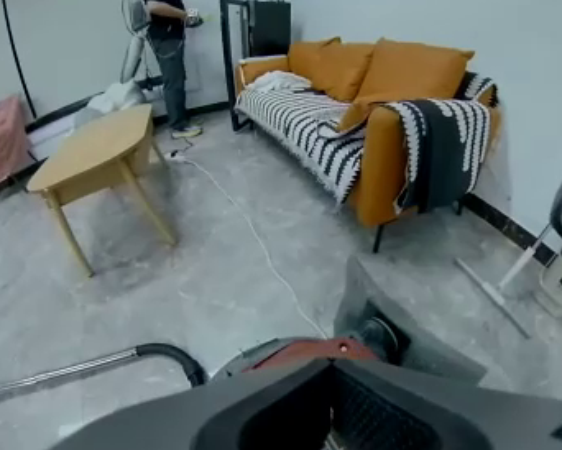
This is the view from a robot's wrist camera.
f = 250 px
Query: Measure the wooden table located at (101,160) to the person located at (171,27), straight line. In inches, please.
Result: ~64.3 inches.
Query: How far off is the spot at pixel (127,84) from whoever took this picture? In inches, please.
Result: ~81.6 inches.
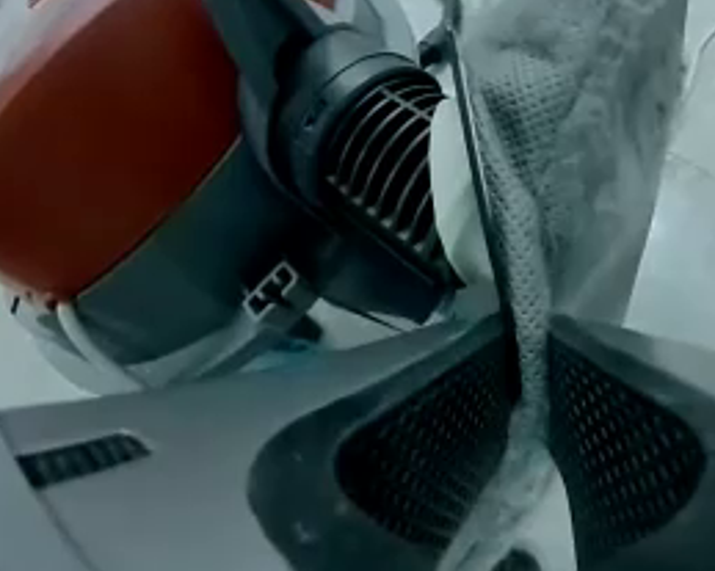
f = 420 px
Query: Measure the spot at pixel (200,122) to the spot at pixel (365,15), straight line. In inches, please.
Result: ~4.5 inches.
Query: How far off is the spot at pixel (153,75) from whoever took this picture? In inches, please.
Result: ~4.9 inches.
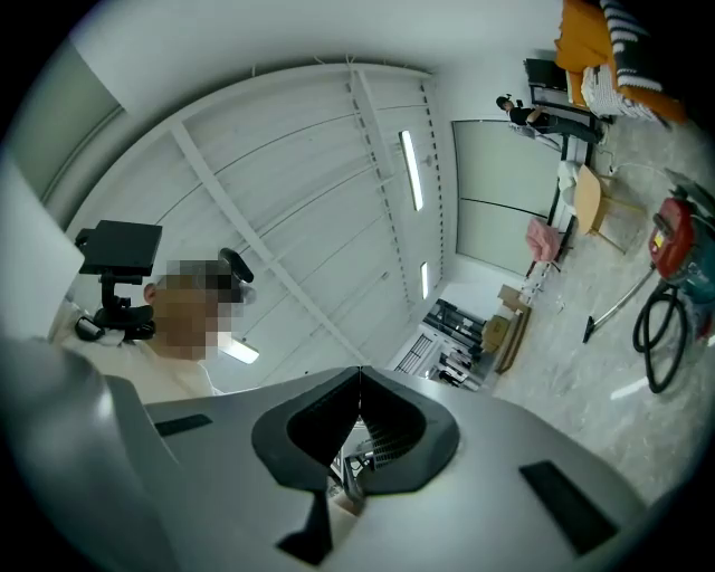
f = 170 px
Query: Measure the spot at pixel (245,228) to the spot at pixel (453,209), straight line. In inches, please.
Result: ~171.6 inches.
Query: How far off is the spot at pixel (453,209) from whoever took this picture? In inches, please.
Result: ~144.9 inches.
